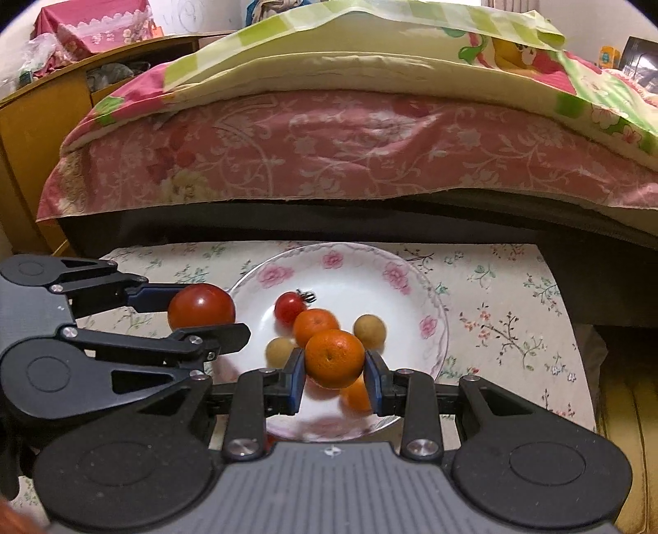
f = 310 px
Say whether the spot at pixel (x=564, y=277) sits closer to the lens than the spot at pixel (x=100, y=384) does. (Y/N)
N.
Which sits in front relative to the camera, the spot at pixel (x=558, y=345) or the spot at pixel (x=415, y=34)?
The spot at pixel (x=558, y=345).
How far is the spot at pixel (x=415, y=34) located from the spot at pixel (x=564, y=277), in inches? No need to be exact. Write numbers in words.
Fourteen inches.
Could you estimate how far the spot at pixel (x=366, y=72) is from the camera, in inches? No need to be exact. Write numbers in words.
Nine inches.
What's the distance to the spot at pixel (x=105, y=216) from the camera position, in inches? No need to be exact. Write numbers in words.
Fifteen inches.
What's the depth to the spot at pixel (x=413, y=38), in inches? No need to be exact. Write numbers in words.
Eleven inches.
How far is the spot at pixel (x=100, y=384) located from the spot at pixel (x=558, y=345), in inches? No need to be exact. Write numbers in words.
Thirteen inches.
